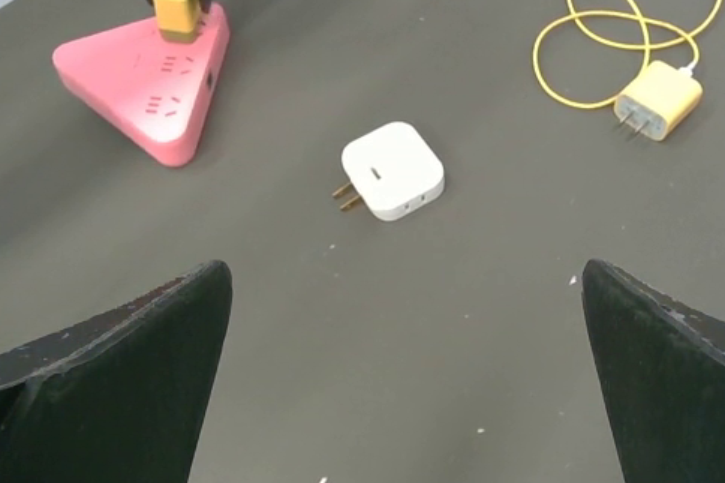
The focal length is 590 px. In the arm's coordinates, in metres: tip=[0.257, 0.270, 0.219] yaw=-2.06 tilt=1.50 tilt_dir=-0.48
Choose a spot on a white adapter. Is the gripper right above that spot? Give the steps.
White adapter: pixel (396, 173)
Spot straight below the gripper: (440, 454)
Offset right in the image ≈ -0.025 m
Offset up in the image ≈ 0.175 m
Image right, in the arm's axes = (cos(yaw), sin(yaw)) = (cos(-2.06), sin(-2.06)) = (-0.470, -0.883)
Image up, in the arm's axes = (-sin(yaw), cos(yaw)) = (0.883, -0.470)
Move = offset right × image right + offset up × image up = -0.025 × (-0.470, -0.883) + 0.175 × (0.883, -0.470) = (0.166, -0.060) m
Target = tip + move = (0.257, 0.270) + (0.166, -0.060) = (0.423, 0.210) m
Length of the move = √(0.166² + (-0.060)²) = 0.177 m
Lined up (within 0.02 m)? 0.177 ≥ 0.02, so no
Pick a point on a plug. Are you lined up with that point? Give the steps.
Plug: pixel (662, 96)
Spot straight below the gripper: (440, 454)
Offset right in the image ≈ 0.161 m
Offset up in the image ≈ 0.219 m
Image right, in the arm's axes = (cos(yaw), sin(yaw)) = (cos(-2.06), sin(-2.06)) = (-0.470, -0.883)
Image up, in the arm's axes = (-sin(yaw), cos(yaw)) = (0.883, -0.470)
Move = offset right × image right + offset up × image up = 0.161 × (-0.470, -0.883) + 0.219 × (0.883, -0.470) = (0.118, -0.245) m
Target = tip + move = (0.257, 0.270) + (0.118, -0.245) = (0.375, 0.025) m
Length of the move = √(0.118² + (-0.245)²) = 0.272 m
Lined up (within 0.02 m)? 0.272 ≥ 0.02, so no
